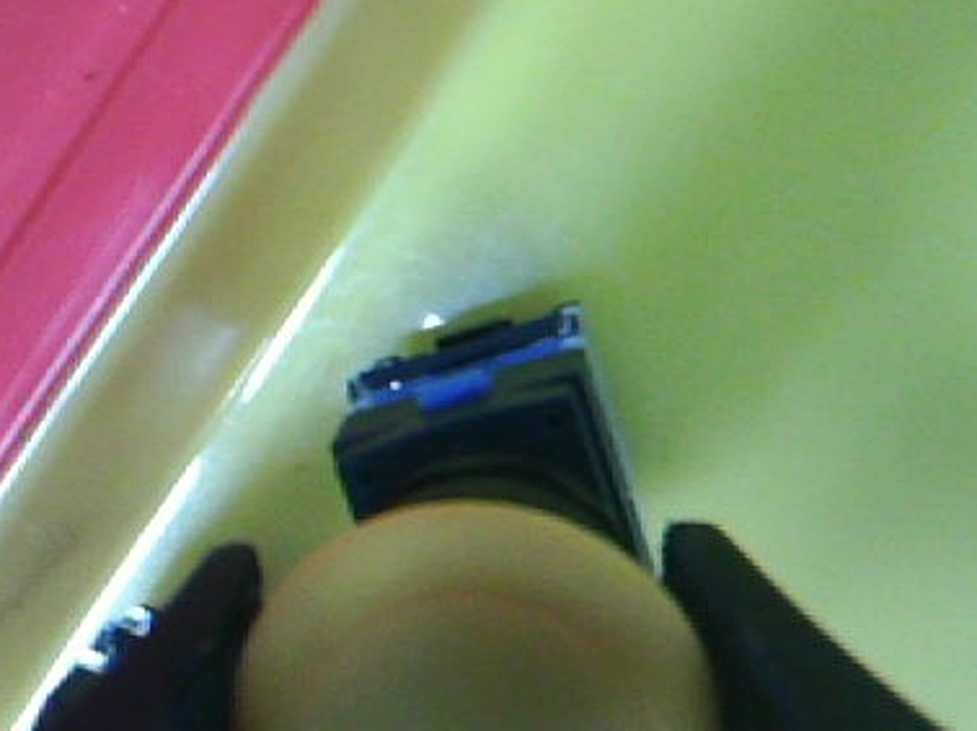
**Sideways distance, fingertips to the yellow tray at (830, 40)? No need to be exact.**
2 inches to the right

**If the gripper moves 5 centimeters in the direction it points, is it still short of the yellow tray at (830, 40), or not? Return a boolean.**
true

